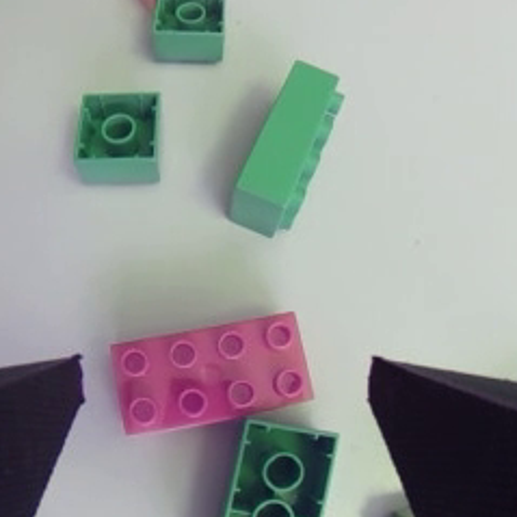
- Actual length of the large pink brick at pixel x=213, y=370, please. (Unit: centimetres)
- 6.3 cm.
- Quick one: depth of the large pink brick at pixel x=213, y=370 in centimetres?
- It's 15.6 cm away.
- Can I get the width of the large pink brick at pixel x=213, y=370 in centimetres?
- I'd estimate 3.1 cm.
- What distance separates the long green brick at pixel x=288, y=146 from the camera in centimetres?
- I'd say 17.1 cm.
